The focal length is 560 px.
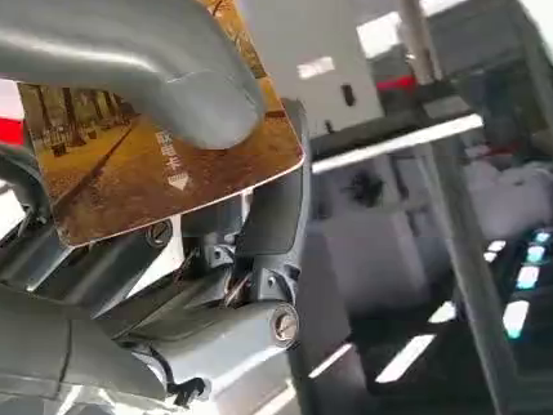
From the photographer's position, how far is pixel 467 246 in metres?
3.35

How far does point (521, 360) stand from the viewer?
3.35 m

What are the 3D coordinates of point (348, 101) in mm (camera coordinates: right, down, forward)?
(135, -201, 1060)

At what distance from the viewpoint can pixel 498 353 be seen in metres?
3.32

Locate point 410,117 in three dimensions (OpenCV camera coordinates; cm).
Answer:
(24.2, -16.4, 102.7)

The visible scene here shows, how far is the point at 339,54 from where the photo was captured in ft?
3.53

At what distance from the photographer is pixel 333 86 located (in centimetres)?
107.3

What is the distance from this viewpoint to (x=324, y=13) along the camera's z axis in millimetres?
1090

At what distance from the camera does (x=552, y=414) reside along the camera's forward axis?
3201 millimetres

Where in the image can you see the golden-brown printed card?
(130, 170)

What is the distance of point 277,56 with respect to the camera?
110.9cm
